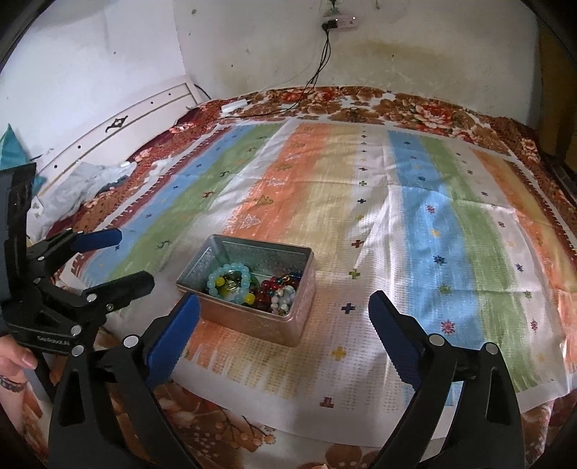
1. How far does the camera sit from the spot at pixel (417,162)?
49.0 centimeters
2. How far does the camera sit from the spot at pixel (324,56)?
81.5 centimeters
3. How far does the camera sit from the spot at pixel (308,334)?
23.3 centimeters
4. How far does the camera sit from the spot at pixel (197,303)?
10.7 centimeters
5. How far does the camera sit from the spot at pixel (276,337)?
21.7 centimeters
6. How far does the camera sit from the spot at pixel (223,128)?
84.6 centimeters
